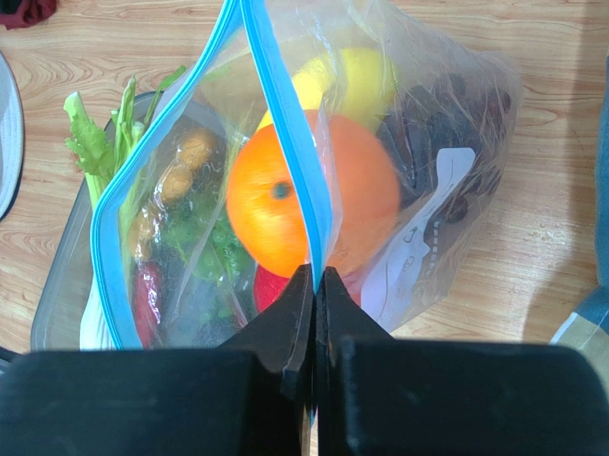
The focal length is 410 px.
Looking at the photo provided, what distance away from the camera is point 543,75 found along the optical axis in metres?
0.29

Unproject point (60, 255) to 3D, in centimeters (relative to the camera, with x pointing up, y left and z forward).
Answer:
(-3.2, 28.3, 48.0)

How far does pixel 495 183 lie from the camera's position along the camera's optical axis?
302mm

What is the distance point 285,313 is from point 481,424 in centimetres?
7.1

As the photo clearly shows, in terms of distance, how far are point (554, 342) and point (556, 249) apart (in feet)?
0.25

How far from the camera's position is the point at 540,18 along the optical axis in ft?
0.93

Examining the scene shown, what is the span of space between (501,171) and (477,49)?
9.4 cm

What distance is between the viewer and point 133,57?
0.43 metres

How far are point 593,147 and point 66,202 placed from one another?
0.54 metres

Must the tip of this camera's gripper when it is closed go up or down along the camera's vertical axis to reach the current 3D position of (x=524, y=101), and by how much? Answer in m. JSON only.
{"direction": "up", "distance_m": 0.109}

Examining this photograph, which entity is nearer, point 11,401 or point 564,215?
point 11,401

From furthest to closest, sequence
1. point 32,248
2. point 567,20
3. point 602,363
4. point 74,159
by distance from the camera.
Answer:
point 32,248 → point 74,159 → point 567,20 → point 602,363

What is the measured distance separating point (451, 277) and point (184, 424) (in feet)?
1.05

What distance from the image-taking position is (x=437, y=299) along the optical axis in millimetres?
314

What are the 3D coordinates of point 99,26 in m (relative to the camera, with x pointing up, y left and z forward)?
(0.221, 0.223, 0.447)

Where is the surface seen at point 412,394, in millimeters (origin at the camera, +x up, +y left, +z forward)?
(-13, -8, 31)

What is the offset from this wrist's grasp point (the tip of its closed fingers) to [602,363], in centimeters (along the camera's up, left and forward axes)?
(-5.9, -16.2, 7.0)

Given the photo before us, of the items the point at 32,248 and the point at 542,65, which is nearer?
the point at 542,65

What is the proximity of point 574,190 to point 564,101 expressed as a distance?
64 millimetres

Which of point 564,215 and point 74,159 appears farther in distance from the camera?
point 74,159

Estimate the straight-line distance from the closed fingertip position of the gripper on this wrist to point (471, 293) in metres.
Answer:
0.22

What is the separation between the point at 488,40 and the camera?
29.8 centimetres

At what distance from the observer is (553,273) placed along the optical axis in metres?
0.30

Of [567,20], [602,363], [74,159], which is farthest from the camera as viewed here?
[74,159]

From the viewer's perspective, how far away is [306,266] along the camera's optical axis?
139mm

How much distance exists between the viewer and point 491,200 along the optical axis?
1.021ft

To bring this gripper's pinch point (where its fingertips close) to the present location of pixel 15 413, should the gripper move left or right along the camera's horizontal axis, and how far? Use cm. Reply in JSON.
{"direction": "left", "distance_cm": 2.5}
